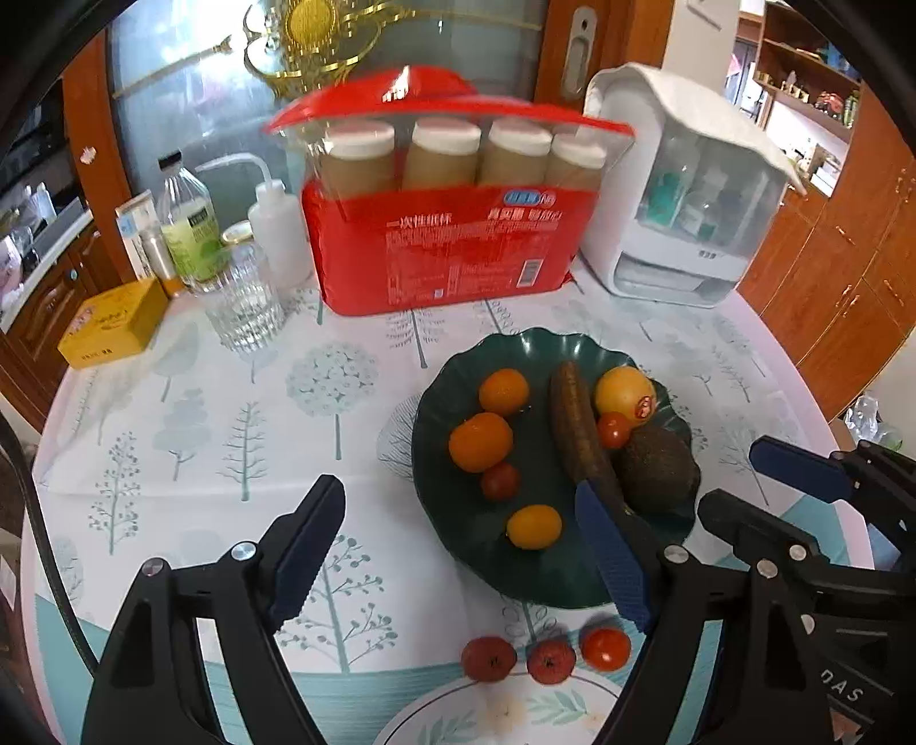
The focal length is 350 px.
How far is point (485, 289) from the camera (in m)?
0.366
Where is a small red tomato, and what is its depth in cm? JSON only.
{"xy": [501, 479], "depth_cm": 23.3}
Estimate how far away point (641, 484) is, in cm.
21.8
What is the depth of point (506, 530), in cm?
23.0
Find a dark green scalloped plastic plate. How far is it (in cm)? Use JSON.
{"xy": [561, 575], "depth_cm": 20.7}
